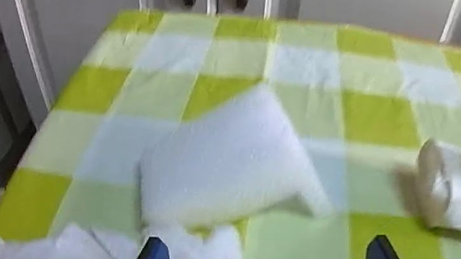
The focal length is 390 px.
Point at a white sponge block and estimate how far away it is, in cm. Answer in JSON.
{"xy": [239, 161], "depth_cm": 18.5}
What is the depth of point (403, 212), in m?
0.23
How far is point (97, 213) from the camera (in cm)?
20.8
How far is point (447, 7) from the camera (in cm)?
41.2
